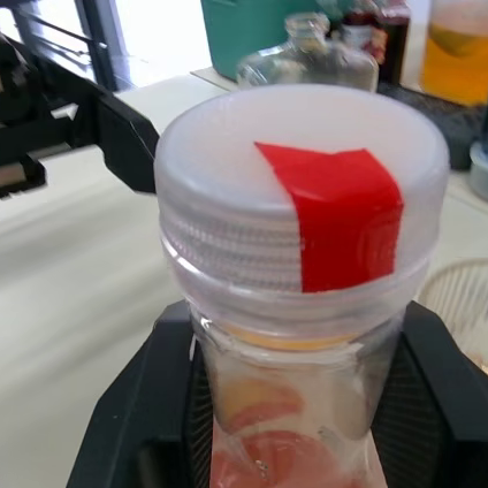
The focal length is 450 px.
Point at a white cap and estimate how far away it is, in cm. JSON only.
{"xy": [231, 235], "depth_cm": 5.4}
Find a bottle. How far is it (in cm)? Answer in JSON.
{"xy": [323, 265], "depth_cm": 5.4}
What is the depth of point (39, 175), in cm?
18.2
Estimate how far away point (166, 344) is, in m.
0.071
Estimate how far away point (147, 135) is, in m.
0.156
